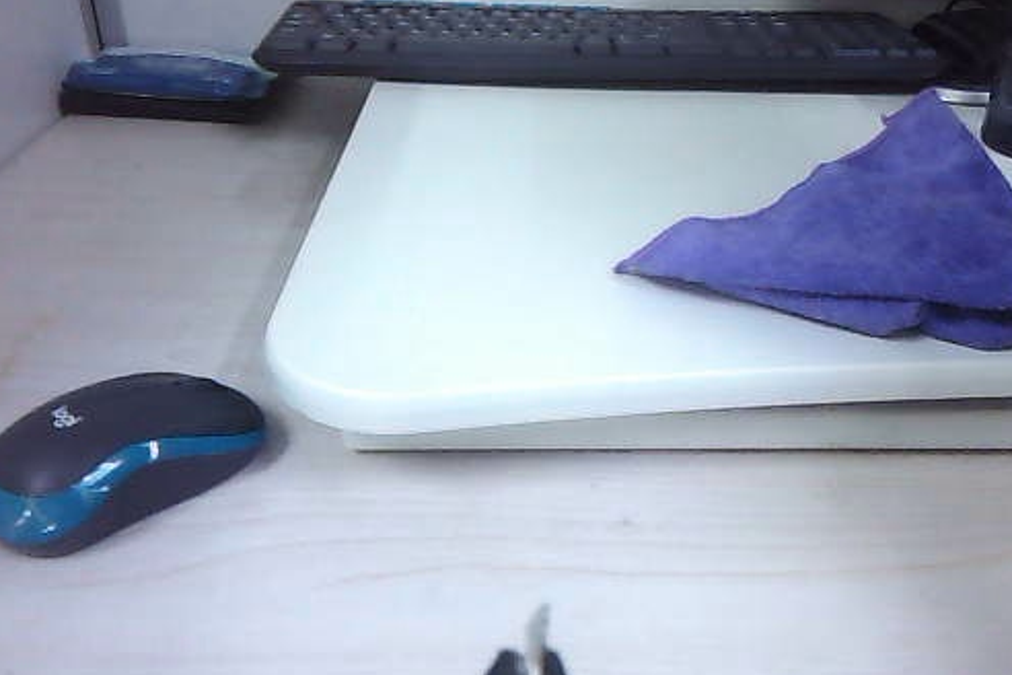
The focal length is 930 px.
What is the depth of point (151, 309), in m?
0.44
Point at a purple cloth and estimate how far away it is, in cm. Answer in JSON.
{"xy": [875, 235], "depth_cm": 37.0}
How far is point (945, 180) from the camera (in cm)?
41.7
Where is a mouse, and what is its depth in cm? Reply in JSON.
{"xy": [103, 457], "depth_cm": 31.0}
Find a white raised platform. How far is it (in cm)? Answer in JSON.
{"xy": [486, 348], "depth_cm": 33.9}
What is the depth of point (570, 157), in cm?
49.9
